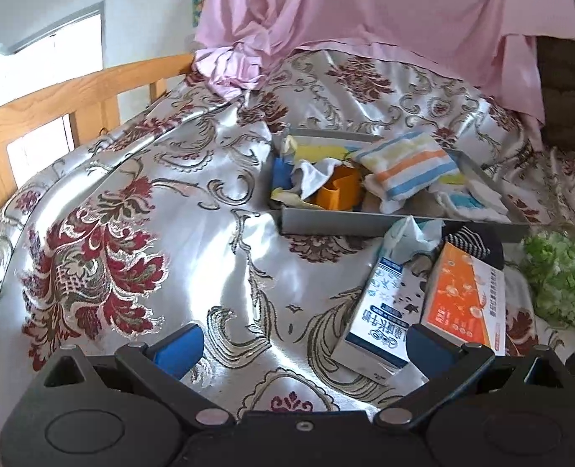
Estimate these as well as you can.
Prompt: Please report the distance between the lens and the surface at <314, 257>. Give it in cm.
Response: 33.9 cm

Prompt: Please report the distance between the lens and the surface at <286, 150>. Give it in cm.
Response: 47.9 cm

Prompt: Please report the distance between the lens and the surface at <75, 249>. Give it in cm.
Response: 22.3 cm

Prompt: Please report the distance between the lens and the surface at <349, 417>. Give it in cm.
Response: 5.8 cm

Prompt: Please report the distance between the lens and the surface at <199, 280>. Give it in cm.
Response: 23.3 cm

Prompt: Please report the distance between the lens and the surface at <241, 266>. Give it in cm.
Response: 26.9 cm

